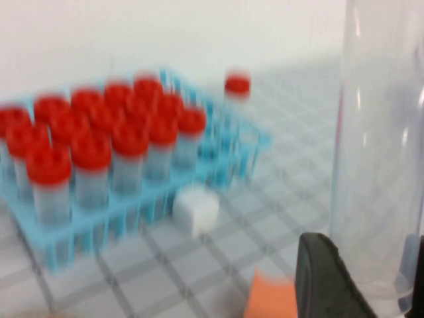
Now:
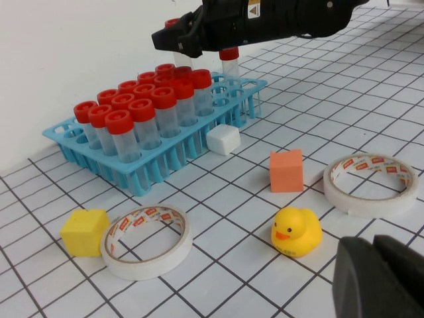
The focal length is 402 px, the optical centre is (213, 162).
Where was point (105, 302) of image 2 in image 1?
out of view
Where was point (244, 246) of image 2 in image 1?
out of view
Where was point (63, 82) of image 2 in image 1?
[6, 54]
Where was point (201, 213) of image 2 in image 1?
out of view
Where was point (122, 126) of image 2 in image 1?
[49, 177]
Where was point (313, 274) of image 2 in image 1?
out of view
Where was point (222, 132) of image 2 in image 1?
[199, 200]
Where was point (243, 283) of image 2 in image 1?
out of view
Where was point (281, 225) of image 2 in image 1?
out of view
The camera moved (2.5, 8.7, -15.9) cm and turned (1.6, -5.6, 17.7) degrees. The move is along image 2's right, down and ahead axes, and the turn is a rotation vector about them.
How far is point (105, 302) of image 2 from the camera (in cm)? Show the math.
Match in image 1: out of view, so can't triangulate
Estimated depth ~ 37.2 cm
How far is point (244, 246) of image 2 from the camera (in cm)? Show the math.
Match in image 1: out of view, so can't triangulate
Estimated depth ~ 41.1 cm
